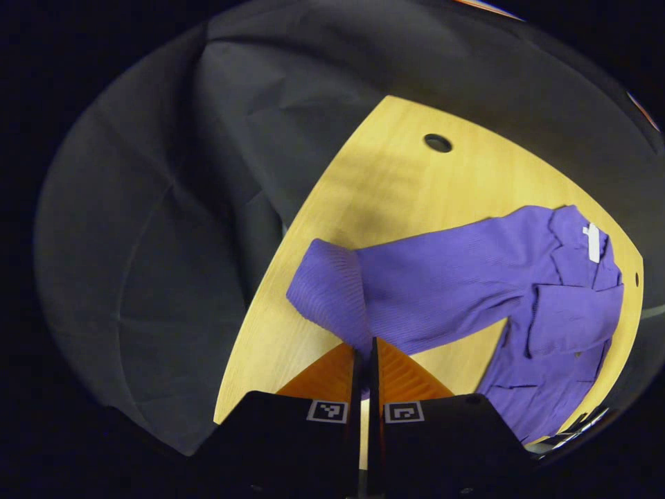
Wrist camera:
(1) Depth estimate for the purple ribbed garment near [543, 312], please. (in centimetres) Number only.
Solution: 20.0
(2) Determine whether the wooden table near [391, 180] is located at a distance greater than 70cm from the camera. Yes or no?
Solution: no
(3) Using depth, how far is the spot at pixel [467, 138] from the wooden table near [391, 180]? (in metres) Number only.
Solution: 0.219
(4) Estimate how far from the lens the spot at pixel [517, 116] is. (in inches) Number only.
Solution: 9.5
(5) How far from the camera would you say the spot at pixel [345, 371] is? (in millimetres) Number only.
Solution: 98
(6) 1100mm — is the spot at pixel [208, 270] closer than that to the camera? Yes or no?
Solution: yes
